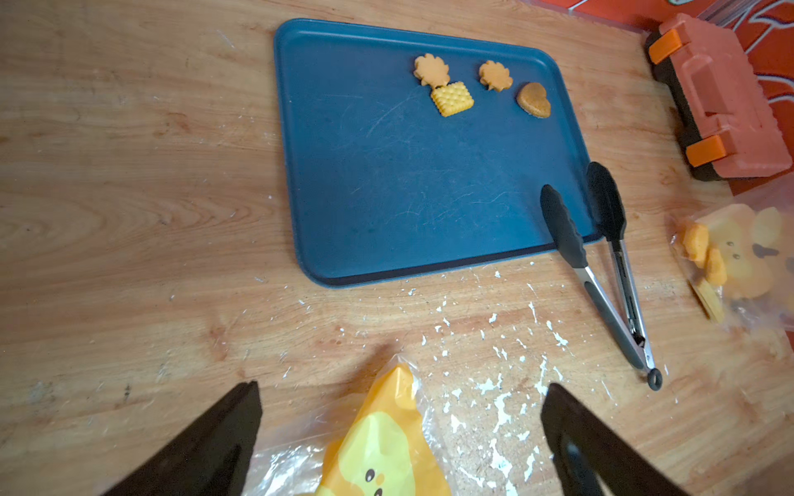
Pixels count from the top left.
Q1. What's the forward offset of the blue tray @ (x=387, y=193) from the fingertips along the tool axis? A rough figure will do. Tell me briefly.
A1. Around 21 cm to go.

Q2. Which direction, left or right, aligns the end effector with the blue tray @ (x=387, y=193)? Tell me briefly.
A2. Easy: left.

